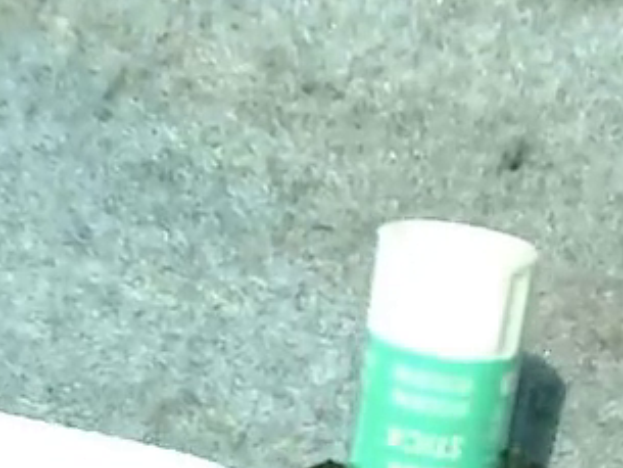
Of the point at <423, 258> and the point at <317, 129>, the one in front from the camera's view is the point at <423, 258>.
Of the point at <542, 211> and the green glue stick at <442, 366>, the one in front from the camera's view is the green glue stick at <442, 366>.
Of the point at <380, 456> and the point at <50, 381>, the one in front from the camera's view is the point at <380, 456>.
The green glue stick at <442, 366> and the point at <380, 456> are 1.5 cm apart.
